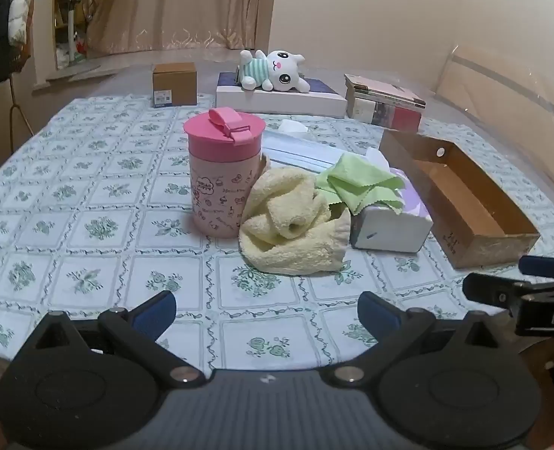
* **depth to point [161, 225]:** 35 cm.
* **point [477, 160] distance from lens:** 74 cm.
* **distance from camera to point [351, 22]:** 127 cm.
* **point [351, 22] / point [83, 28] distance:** 197 cm.
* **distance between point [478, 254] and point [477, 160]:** 60 cm.
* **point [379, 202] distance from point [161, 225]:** 28 cm.
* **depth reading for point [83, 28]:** 138 cm.
